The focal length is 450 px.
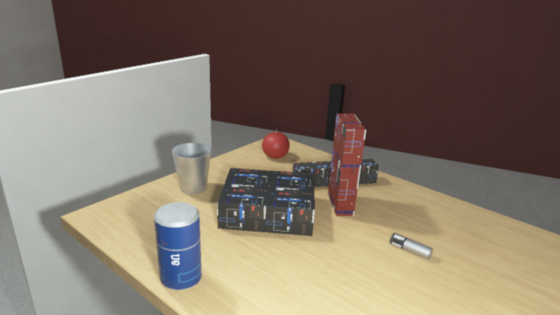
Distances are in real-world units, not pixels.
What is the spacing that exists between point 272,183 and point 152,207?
0.247 m

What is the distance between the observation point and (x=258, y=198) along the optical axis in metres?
0.827

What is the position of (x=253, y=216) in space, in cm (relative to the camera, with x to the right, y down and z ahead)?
(-4.8, 10.7, 81.2)

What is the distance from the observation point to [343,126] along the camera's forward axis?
2.761ft

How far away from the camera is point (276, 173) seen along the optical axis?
92.7cm

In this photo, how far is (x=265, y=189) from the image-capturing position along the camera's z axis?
2.817ft

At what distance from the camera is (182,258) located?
2.109 ft

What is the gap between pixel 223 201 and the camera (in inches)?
31.88

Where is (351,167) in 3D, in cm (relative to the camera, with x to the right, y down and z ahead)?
(13.3, 1.9, 84.9)

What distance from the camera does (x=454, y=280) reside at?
0.732m

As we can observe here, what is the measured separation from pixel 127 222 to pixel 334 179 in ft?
1.354

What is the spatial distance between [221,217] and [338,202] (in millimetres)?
232

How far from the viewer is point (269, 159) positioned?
1123 mm

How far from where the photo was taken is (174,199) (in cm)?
92.1

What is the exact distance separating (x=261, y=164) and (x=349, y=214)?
28.8 cm

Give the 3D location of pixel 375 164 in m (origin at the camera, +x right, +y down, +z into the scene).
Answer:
(0.211, 0.017, 1.014)
